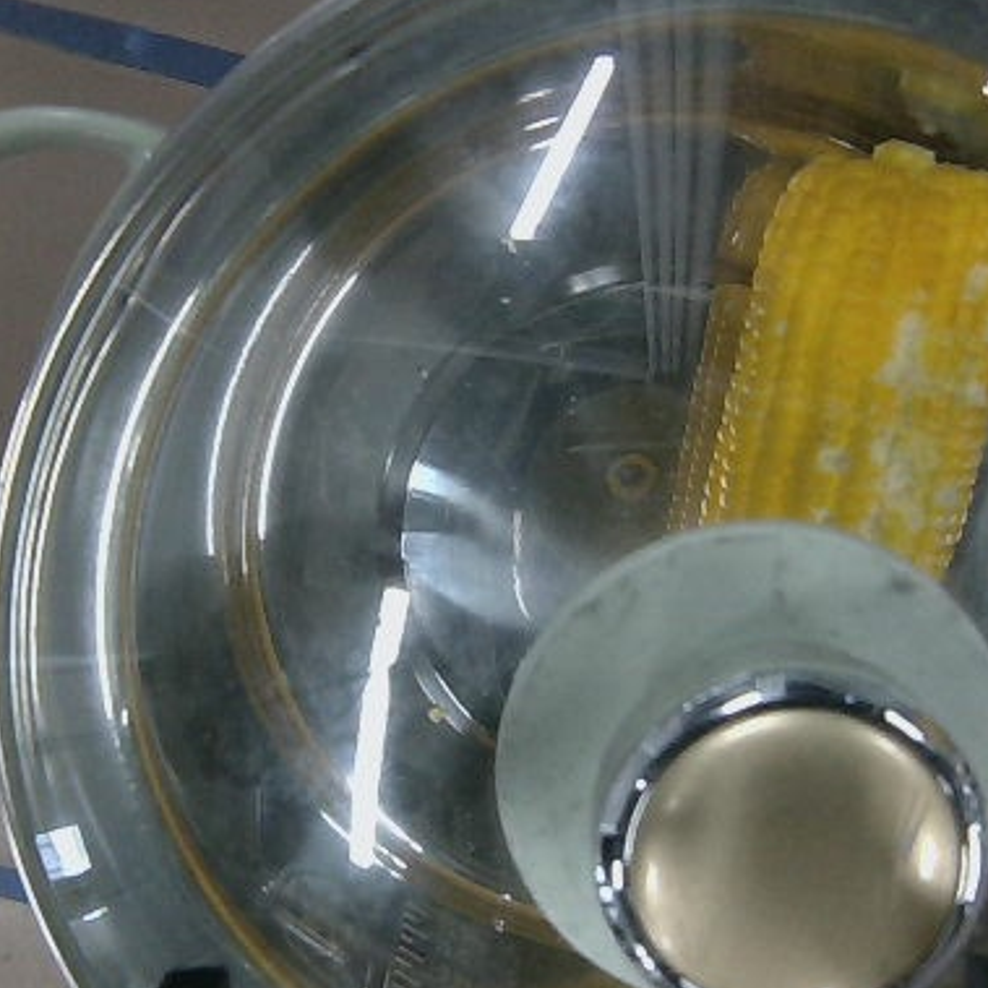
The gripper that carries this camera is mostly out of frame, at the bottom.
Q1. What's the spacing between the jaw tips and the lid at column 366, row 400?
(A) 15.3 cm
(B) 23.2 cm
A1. A

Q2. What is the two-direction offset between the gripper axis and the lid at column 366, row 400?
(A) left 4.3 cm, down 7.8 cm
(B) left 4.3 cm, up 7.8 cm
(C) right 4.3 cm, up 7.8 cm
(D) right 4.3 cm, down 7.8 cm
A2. B

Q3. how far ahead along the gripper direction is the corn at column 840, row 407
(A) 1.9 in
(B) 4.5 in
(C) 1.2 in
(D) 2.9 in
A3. D

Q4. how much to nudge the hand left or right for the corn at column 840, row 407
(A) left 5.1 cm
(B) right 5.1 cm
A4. B

